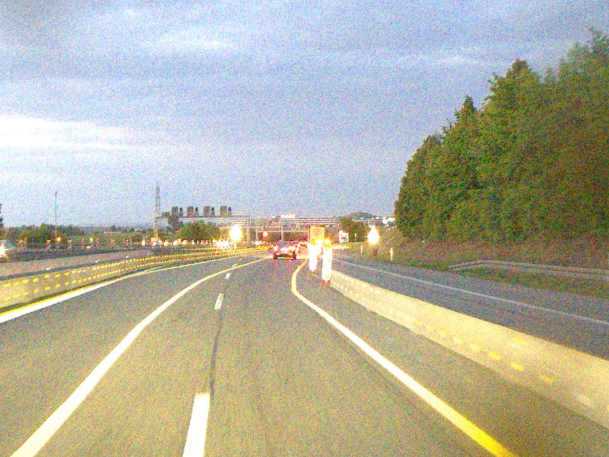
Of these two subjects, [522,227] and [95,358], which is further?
[522,227]

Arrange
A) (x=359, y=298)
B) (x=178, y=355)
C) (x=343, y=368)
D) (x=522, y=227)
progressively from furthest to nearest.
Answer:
(x=522, y=227) → (x=359, y=298) → (x=178, y=355) → (x=343, y=368)

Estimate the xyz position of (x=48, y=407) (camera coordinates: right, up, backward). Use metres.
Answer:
(-2.30, -1.53, -9.43)

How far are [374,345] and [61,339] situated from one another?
4632mm

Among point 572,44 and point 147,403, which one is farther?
point 572,44

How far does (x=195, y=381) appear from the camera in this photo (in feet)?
37.1

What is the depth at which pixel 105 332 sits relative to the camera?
55.9 ft

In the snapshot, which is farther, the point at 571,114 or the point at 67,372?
the point at 571,114

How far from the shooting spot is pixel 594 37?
61980mm

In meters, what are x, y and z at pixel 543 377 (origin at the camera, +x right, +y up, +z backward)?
(2.42, -1.45, -10.96)

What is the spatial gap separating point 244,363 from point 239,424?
173 inches

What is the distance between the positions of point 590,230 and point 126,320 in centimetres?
3639

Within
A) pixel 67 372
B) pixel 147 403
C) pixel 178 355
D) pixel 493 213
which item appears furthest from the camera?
pixel 493 213

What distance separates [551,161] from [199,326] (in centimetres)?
4360

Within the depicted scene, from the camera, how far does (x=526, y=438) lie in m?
8.46

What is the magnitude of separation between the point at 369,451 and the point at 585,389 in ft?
9.30

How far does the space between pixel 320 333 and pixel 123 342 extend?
147 inches

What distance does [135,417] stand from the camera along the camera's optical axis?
8.98m

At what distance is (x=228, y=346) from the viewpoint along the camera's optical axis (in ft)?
49.6

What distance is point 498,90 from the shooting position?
218 feet

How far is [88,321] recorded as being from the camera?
19.3 metres

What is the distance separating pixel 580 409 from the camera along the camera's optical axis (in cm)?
974

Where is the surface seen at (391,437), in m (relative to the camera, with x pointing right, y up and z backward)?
(0.67, -1.54, -8.28)
